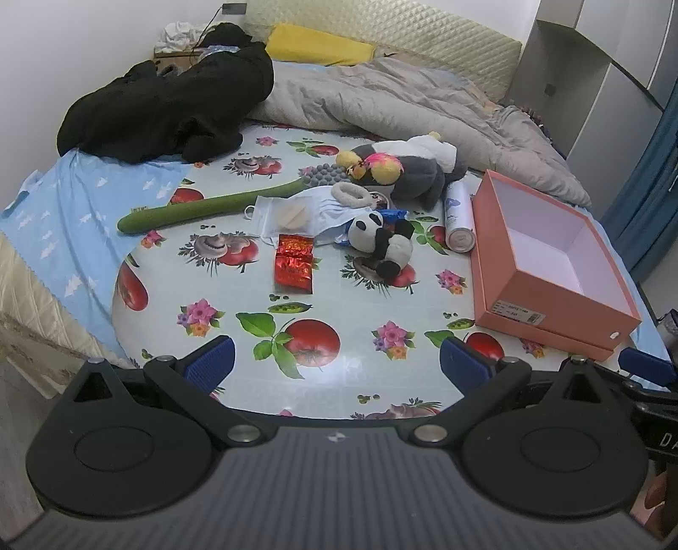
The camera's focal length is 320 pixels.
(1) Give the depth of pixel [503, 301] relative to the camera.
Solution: Roughly 40.5 centimetres
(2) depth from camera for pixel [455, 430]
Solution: Roughly 6.0 centimetres
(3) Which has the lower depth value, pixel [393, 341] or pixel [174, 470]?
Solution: Pixel [174, 470]
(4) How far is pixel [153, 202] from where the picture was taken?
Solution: Roughly 51.0 centimetres
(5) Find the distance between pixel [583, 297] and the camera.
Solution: Roughly 36.0 centimetres
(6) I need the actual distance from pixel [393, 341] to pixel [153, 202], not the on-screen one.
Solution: Roughly 48.2 centimetres
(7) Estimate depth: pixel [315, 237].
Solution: Roughly 49.6 centimetres
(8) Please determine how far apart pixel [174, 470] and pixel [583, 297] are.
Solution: Roughly 50.2 centimetres
